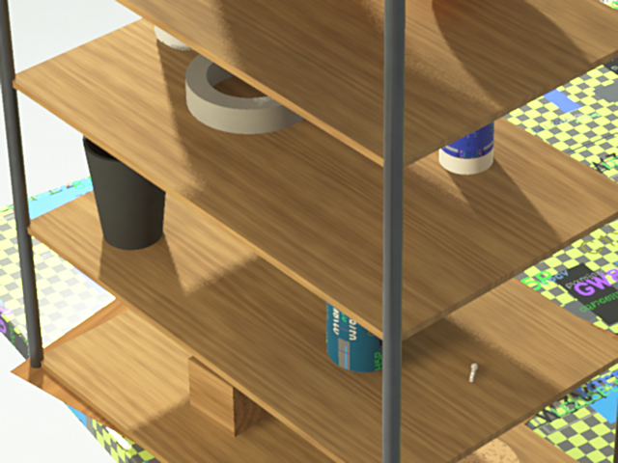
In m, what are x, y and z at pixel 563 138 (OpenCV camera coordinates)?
(0.270, -0.099, 2.559)

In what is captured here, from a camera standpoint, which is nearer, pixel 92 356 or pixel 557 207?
pixel 557 207

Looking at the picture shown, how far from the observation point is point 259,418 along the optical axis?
2177 mm

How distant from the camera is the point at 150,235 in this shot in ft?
6.98

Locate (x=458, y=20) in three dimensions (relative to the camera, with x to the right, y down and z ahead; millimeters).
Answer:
(114, -161, 1841)

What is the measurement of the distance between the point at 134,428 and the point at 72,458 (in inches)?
39.45

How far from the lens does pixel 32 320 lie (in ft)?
7.29

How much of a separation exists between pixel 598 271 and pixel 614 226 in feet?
0.26

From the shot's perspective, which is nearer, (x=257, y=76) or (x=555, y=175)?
(x=257, y=76)

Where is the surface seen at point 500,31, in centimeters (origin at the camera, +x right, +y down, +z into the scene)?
(14.5, -15.2, 182.8)

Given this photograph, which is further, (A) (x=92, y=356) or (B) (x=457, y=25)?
(A) (x=92, y=356)

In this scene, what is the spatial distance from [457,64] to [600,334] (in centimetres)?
34.3

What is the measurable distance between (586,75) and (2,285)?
2.330 ft

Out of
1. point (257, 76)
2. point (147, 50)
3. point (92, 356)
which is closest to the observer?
point (257, 76)

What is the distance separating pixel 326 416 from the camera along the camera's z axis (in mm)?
1945

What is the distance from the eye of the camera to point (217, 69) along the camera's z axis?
205.6 cm

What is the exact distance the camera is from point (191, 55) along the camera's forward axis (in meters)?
2.10

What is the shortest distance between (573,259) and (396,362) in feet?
2.10

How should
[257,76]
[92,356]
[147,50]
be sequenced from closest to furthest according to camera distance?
[257,76] < [147,50] < [92,356]

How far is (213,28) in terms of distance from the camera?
1837 millimetres

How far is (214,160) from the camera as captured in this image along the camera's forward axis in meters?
1.97

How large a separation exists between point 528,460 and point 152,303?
1.190 ft

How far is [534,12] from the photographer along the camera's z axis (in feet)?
6.07
